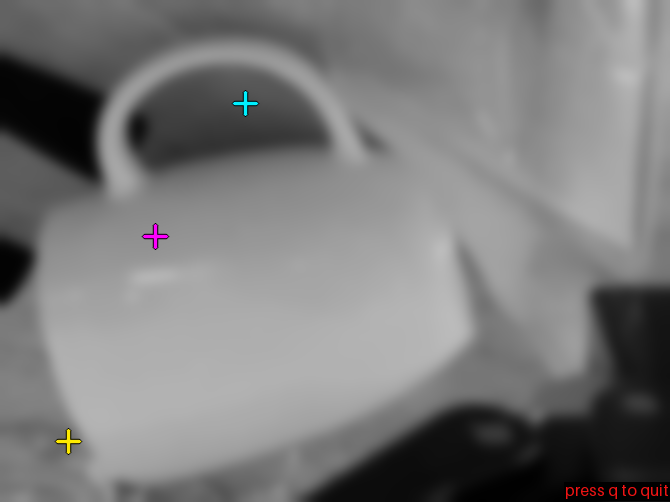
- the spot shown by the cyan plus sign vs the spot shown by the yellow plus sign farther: the spot shown by the yellow plus sign
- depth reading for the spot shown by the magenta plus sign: 30.7cm
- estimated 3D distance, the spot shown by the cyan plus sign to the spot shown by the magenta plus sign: 5.3cm
